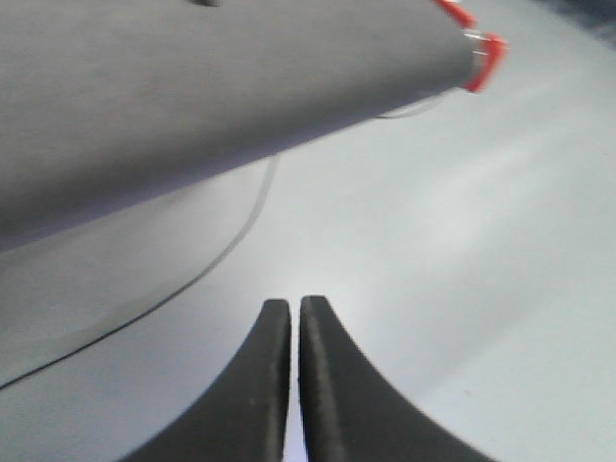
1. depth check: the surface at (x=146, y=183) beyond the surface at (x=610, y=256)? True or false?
false
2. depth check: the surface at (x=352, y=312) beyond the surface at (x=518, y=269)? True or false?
false
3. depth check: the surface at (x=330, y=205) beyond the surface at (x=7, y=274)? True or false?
true
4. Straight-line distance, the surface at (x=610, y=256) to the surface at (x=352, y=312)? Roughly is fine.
87 cm
